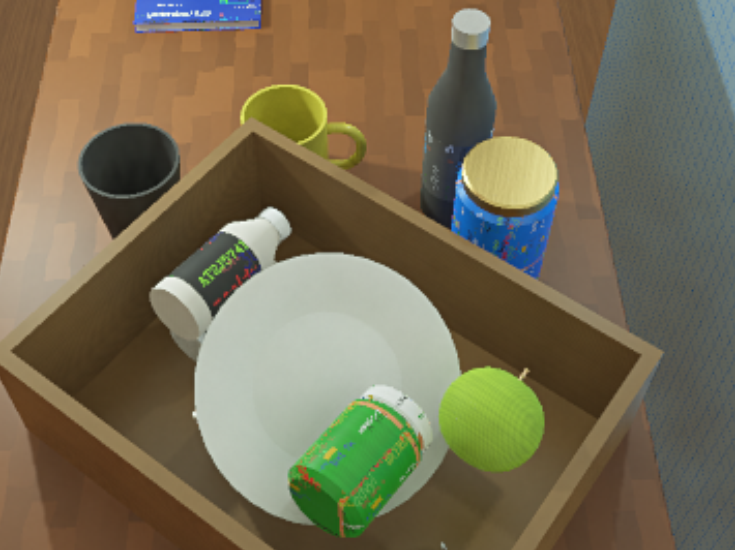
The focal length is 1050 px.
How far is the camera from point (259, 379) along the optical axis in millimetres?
785

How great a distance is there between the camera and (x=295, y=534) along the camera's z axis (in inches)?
32.43

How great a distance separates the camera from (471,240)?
0.877 meters

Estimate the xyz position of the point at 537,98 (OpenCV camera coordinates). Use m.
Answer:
(0.179, -0.186, 1.101)

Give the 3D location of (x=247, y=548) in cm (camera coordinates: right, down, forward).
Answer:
(-7.8, 17.9, 69.6)

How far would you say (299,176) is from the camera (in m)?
0.913

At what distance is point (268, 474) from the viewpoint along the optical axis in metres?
0.770

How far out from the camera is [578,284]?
3.165ft

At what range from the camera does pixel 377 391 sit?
75.6 centimetres

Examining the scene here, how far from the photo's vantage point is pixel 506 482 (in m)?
0.850

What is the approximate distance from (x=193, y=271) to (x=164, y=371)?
0.380 feet

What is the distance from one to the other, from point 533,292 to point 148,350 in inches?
13.31

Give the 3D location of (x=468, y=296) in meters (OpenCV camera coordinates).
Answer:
(0.084, 0.018, 0.876)

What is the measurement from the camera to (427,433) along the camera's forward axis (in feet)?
2.466
